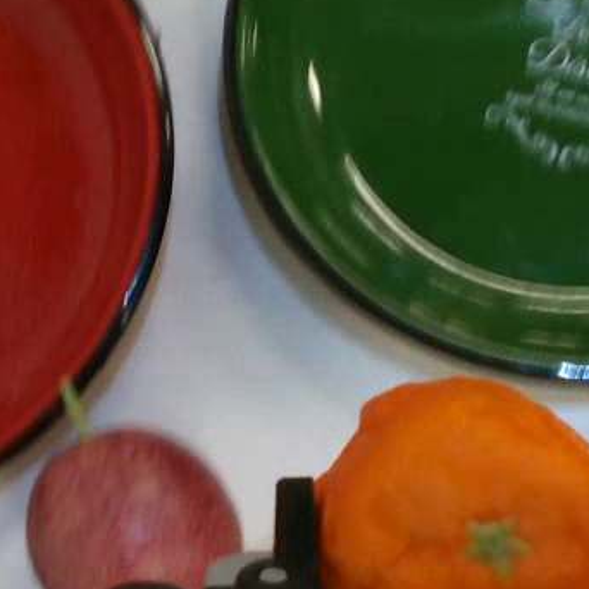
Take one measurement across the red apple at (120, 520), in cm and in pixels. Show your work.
Actual size ≈ 5.9 cm
Endpoints: (27, 544), (227, 493)
Apparent size = sqrt((227 - 27)^2 + (544 - 493)^2) = 206 px
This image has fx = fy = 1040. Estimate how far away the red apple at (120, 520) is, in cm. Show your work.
Depth = focal length * actual size / apparent size = 1040 * 5.9 / 206 = 29.8 cm
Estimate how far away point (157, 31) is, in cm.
37.5
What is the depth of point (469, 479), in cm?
15.6
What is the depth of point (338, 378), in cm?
34.4
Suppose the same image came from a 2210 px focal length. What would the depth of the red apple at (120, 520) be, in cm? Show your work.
Depth = focal length * actual size / apparent size = 2210 * 5.9 / 206 = 63.3 cm
